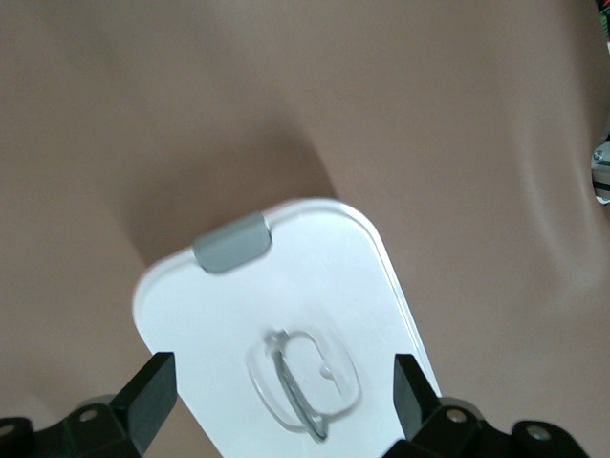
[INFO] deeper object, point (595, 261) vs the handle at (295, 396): Point (595, 261).
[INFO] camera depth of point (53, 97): 409 millimetres.
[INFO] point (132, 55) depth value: 401 millimetres.
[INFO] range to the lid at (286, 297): 330 millimetres.
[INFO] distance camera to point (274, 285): 326 millimetres.
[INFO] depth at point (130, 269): 473 millimetres.
